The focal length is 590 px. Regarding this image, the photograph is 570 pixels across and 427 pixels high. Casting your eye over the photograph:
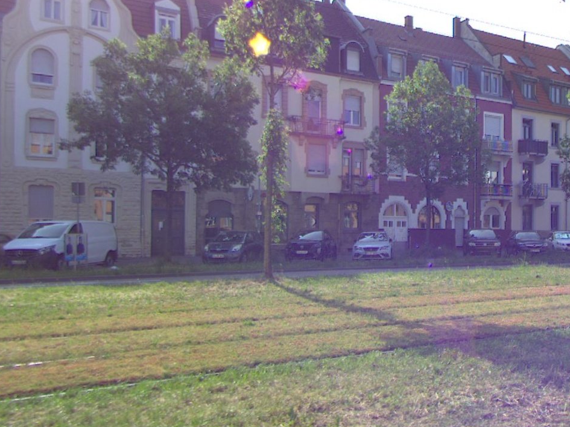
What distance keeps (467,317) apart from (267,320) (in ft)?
9.93

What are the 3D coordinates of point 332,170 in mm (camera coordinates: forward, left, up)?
(37455, -3063, 2573)

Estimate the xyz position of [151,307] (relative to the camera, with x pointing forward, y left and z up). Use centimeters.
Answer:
(1069, 219, -153)

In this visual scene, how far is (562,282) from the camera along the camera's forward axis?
13.6 m

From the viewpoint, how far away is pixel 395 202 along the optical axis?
42.1m

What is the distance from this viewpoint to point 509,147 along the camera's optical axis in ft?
141

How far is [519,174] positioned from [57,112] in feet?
105

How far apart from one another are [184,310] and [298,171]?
26.9 m

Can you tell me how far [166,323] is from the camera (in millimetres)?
8950

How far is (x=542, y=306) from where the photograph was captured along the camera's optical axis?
9.69 meters

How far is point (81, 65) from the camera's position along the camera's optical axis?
3302 centimetres

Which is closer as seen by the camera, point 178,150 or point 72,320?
point 72,320

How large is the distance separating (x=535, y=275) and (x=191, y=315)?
9.80 metres

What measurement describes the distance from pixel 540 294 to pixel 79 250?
52.1ft

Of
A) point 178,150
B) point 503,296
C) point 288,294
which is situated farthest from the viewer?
point 178,150

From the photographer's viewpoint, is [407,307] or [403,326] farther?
[407,307]

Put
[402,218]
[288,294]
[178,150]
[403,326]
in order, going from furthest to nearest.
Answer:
[402,218], [178,150], [288,294], [403,326]

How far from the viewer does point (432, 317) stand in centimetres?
886

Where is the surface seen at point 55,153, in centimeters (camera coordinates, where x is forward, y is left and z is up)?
(3257, 1116, 286)

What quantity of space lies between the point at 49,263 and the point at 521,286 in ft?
50.8

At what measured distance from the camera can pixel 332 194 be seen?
37958 mm

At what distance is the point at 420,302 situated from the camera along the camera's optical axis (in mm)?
10379

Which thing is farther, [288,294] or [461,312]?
[288,294]
